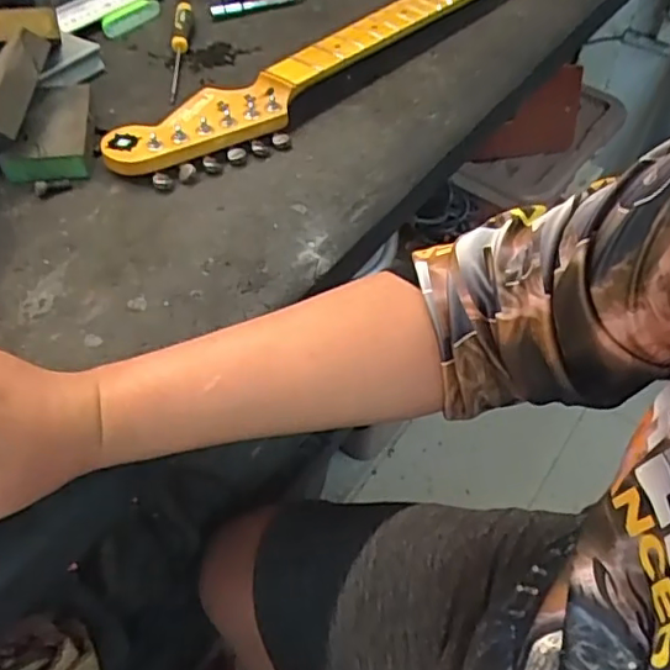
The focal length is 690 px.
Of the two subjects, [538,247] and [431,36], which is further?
[431,36]

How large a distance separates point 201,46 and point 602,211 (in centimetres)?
53.4

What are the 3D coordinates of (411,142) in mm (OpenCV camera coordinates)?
(73, -185, 653)

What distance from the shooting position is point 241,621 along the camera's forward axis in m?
0.63

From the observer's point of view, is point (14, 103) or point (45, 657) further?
point (45, 657)

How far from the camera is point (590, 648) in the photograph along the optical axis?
321mm

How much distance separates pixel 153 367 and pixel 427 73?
48.2 centimetres

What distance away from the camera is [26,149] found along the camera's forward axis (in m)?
0.56

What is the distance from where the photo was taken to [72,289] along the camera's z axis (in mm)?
510

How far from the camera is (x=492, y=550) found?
0.56 meters

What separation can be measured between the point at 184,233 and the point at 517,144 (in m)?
0.84

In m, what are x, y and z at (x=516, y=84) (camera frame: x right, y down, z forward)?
(0.202, -0.279, 0.755)

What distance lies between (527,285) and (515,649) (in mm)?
212

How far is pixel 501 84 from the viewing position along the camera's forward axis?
74.7cm

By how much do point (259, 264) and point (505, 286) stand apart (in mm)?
211

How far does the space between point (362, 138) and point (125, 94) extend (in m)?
0.24

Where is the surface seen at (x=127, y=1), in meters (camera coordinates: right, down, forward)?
(-0.233, -0.374, 0.755)

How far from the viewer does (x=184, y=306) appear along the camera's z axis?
50.4 cm

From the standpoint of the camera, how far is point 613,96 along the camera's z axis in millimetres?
1361

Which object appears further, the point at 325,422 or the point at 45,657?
the point at 45,657

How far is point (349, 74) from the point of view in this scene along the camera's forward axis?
2.285 ft

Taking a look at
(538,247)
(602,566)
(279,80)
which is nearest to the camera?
(602,566)

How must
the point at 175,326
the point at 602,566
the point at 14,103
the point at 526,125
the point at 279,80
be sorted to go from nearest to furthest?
1. the point at 602,566
2. the point at 175,326
3. the point at 14,103
4. the point at 279,80
5. the point at 526,125
